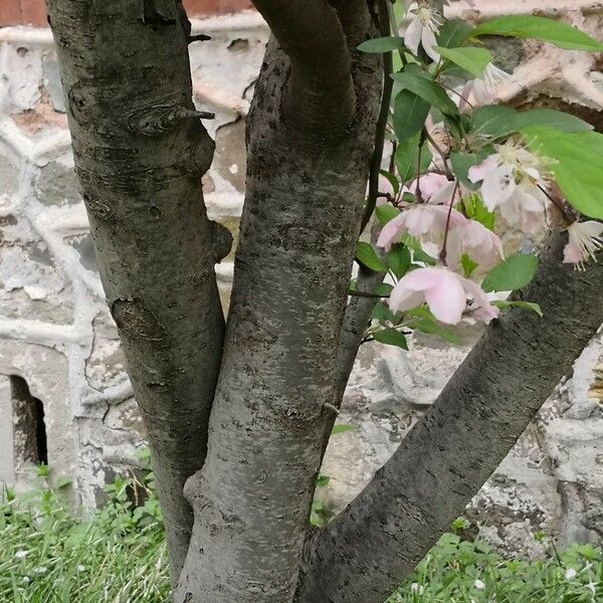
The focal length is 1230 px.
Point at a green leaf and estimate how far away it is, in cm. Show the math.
Location: (522, 121)
Edge pixels: (471, 120), (592, 127)
Size in the image = √((592 - 471)² + (127 - 120)²) = 121 px
Actual size ≈ 5.1 cm
Distance from the camera = focal length × actual size / size in the image = 1230 × 5.1 / 121 = 51.8 cm
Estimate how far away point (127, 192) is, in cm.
59.3
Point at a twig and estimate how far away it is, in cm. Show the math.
Location: (448, 226)
Edge pixels: (442, 263), (457, 180)
Size in the image = √((457 - 442)² + (263 - 180)²) = 84 px
Actual size ≈ 4.1 cm
Distance from the camera = focal length × actual size / size in the image = 1230 × 4.1 / 84 = 60.0 cm
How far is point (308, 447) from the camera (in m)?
0.68
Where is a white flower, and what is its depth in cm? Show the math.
Location: (513, 185)
Edge pixels: (495, 147), (536, 229)
Size in the image = √((536 - 495)² + (229 - 147)²) = 92 px
Actual size ≈ 3.9 cm
Distance from the camera = focal length × actual size / size in the image = 1230 × 3.9 / 92 = 52.1 cm
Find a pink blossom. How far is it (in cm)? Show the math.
Location: (441, 295)
Edge pixels: (394, 286), (497, 309)
Size in the image = √((497 - 394)² + (309 - 286)²) = 106 px
Actual size ≈ 5.0 cm
Distance from the camera = focal length × actual size / size in the image = 1230 × 5.0 / 106 = 58.0 cm
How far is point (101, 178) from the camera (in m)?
0.59
